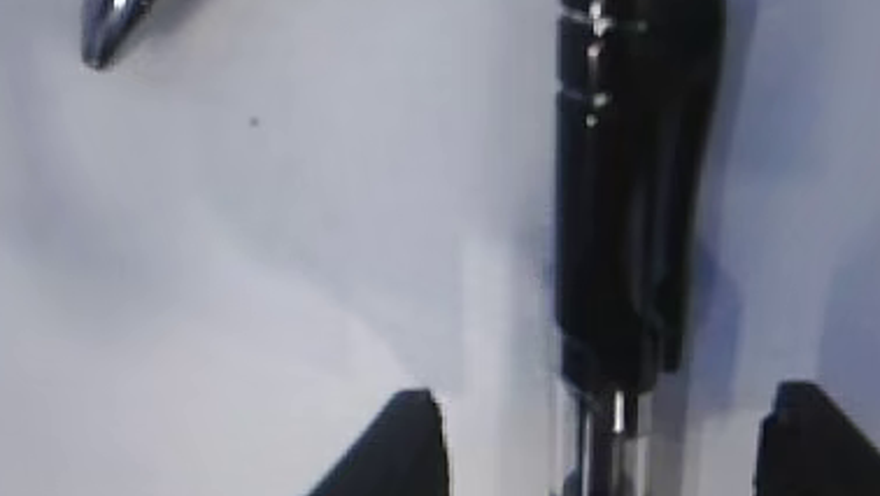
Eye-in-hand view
The black pen at [613, 320] is at a depth of 0.117 m.
To be in line with the black pen at [613, 320], the fingertips should slide 0.002 m to the right.
